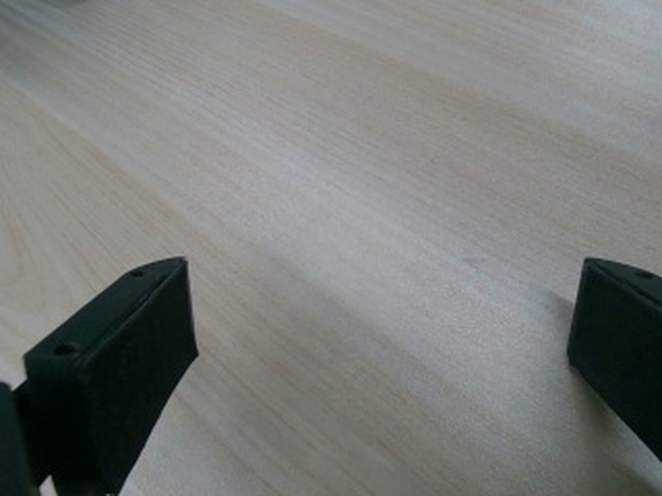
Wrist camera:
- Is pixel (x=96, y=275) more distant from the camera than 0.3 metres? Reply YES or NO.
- NO
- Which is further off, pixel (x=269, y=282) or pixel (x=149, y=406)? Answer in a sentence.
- Of pixel (x=269, y=282) and pixel (x=149, y=406), the one with the larger depth is pixel (x=269, y=282).
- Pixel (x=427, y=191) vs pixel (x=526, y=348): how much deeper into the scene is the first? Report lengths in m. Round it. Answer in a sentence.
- Seen from the camera, pixel (x=427, y=191) lies further off than pixel (x=526, y=348) by about 0.02 metres.
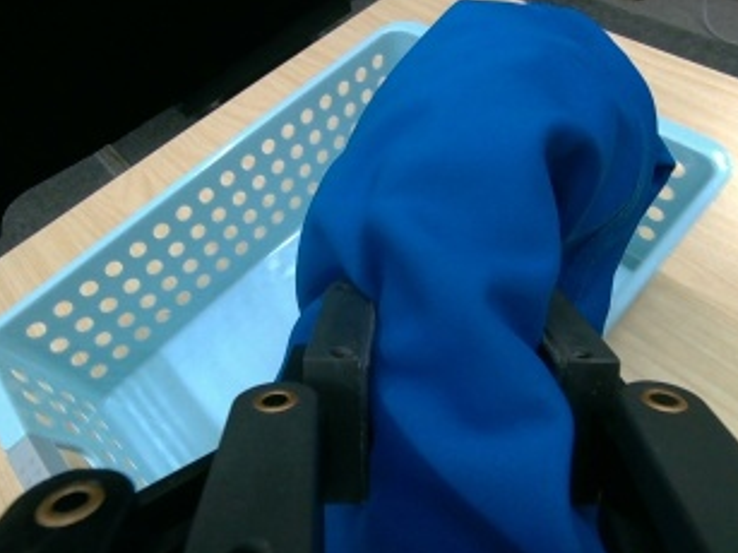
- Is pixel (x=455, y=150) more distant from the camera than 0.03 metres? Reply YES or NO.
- YES
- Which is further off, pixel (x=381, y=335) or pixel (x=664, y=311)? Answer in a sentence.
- Of pixel (x=381, y=335) and pixel (x=664, y=311), the one with the larger depth is pixel (x=664, y=311).
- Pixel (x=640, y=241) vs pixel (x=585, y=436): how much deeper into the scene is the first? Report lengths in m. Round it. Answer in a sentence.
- Seen from the camera, pixel (x=640, y=241) lies further off than pixel (x=585, y=436) by about 0.21 metres.
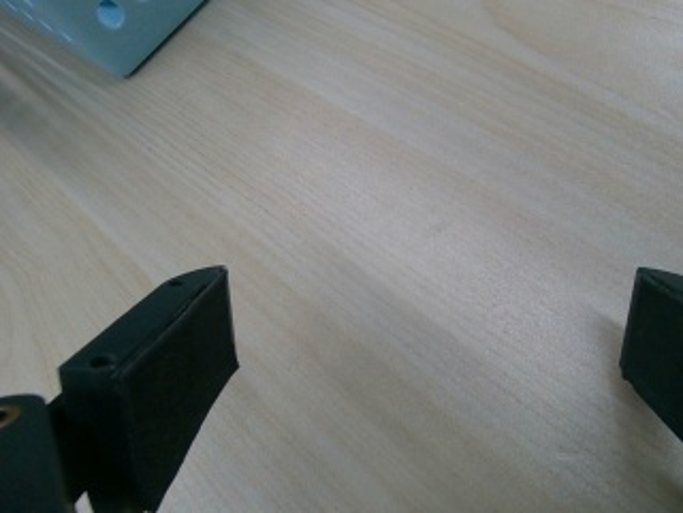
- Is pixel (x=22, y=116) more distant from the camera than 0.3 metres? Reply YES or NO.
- NO
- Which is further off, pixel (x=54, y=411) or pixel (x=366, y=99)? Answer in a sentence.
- Of pixel (x=54, y=411) and pixel (x=366, y=99), the one with the larger depth is pixel (x=366, y=99).
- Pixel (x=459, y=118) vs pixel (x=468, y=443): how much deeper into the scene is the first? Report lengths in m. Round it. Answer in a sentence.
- Seen from the camera, pixel (x=459, y=118) lies further off than pixel (x=468, y=443) by about 0.04 metres.
